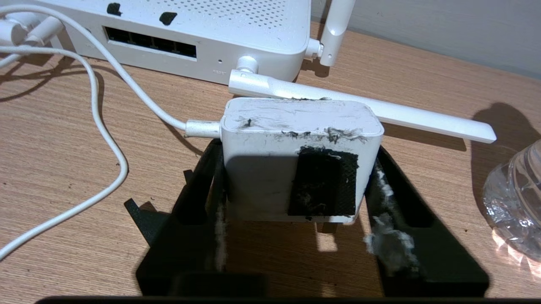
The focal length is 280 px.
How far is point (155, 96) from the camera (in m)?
0.17
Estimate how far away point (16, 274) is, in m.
0.10
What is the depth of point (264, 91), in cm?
15.1
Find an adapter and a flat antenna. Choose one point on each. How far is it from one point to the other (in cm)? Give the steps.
Adapter: pixel (296, 156), depth ≈ 9.9 cm
Flat antenna: pixel (417, 117), depth ≈ 15.9 cm
Offset across the image ≈ 7.9 cm
Depth offset = 15.9 - 9.9 = 6.0 cm
Total distance = √(offset across the image² + depth offset²) = √(7.9² + 6.0²) = 9.9 cm
